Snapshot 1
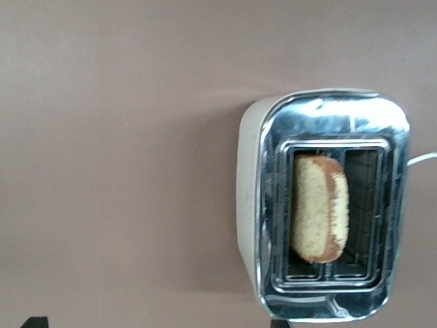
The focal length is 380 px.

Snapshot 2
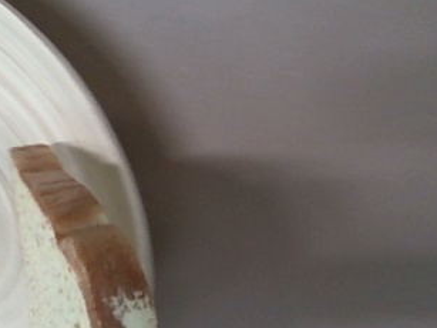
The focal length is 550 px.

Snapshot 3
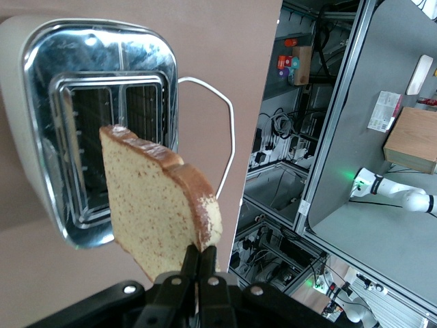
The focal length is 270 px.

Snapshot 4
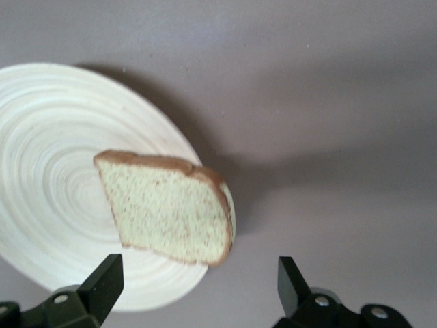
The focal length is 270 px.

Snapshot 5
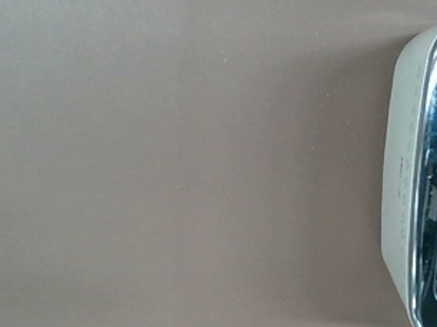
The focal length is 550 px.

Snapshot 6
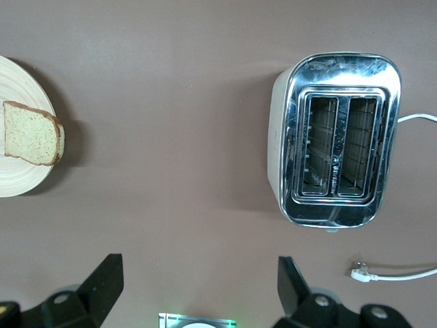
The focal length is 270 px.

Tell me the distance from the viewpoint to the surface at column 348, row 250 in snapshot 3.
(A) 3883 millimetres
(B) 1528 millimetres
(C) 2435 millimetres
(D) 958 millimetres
B
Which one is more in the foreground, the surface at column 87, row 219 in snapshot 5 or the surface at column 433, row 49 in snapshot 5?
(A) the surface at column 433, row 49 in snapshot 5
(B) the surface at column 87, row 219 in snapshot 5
A
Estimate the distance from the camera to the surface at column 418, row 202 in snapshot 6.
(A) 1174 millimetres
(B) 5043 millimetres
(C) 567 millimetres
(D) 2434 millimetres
C
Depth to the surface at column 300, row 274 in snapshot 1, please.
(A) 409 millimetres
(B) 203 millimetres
A
